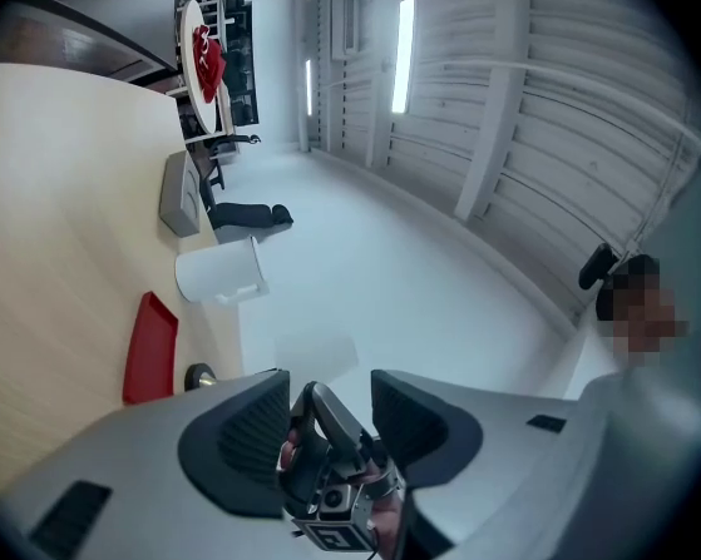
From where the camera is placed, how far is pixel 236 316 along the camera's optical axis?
0.889 meters

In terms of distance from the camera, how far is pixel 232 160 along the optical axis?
399.3 centimetres

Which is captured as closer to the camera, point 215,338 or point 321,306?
point 215,338

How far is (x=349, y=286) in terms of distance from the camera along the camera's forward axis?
1.222m

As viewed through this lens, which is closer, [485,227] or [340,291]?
[340,291]

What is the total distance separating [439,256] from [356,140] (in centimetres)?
331.0

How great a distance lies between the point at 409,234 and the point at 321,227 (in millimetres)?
825

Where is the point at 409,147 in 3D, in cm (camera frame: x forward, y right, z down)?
(236.1, 88.8, -189.4)

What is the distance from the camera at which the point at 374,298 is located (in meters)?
1.166

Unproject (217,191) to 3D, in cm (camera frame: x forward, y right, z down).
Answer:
(243.3, -210.8, -144.6)

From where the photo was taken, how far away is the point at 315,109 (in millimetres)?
3991

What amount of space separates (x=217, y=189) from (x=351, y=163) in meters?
2.364

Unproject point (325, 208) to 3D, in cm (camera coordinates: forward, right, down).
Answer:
(200.7, -26.9, -79.5)

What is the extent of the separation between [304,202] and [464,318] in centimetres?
199.1

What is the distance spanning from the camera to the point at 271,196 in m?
2.228

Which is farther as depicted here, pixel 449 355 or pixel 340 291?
pixel 340 291

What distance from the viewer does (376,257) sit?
1.454 meters

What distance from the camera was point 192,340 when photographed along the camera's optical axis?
37.4 cm

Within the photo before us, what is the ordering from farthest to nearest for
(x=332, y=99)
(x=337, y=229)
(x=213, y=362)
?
(x=332, y=99), (x=337, y=229), (x=213, y=362)

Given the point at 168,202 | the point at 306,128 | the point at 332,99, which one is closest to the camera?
the point at 168,202

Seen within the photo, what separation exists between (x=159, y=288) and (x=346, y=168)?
143.12 inches

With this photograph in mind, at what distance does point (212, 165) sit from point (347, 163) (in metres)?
3.273

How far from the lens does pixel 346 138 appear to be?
3.676 m
